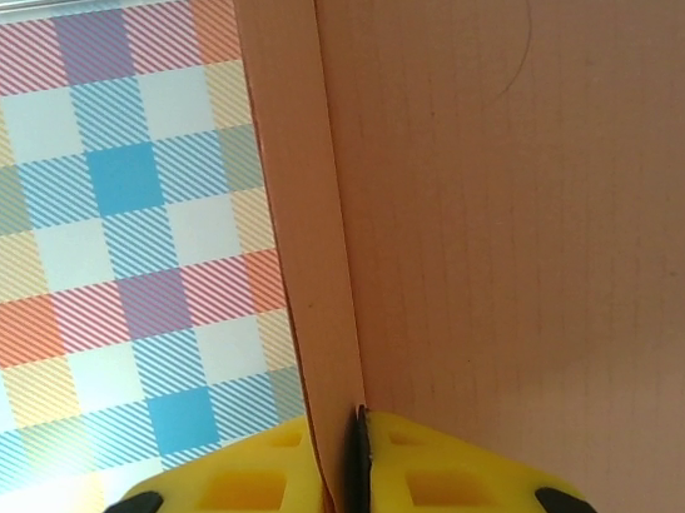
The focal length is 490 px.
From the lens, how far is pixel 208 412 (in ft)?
2.301

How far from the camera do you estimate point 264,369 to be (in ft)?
2.324

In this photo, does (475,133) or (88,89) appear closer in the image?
(475,133)

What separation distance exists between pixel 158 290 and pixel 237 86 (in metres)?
0.299

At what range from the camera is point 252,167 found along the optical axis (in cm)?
67.8

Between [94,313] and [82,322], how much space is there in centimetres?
2.0

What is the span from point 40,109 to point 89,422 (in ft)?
1.397

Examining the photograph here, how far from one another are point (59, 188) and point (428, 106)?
2.252 feet

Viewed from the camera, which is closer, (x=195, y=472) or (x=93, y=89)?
(x=195, y=472)

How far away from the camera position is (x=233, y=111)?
26.26 inches

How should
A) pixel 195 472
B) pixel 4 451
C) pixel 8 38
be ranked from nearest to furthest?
1. pixel 195 472
2. pixel 8 38
3. pixel 4 451

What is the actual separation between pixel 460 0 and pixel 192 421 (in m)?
0.721

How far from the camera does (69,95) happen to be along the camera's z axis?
63.1cm

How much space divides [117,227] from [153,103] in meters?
0.173

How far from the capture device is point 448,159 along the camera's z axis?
80 millimetres

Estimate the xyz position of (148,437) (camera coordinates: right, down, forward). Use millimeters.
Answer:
(-274, 256, 692)

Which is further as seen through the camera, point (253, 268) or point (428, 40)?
point (253, 268)

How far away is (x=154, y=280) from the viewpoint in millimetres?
672

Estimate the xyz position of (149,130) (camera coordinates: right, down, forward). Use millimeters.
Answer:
(-258, -168, 652)

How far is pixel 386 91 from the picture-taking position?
7.6 cm

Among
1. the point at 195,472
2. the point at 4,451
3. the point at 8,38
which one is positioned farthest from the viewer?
the point at 4,451

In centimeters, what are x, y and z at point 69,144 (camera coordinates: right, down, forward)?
(-35.8, -14.7, 63.7)

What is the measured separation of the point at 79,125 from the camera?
2.089 feet
